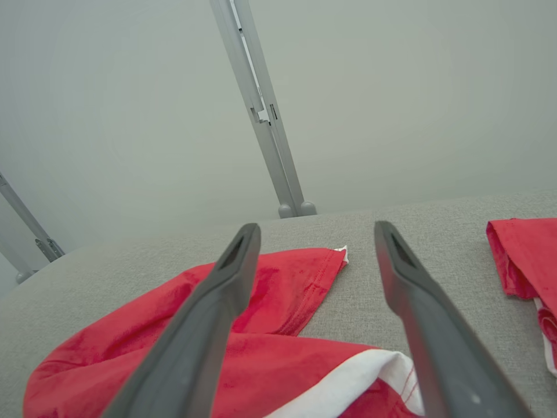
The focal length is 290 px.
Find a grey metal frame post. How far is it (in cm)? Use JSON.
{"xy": [295, 206], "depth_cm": 79.4}
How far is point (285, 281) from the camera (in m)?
0.27
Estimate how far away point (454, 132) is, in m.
0.60
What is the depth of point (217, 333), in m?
0.07
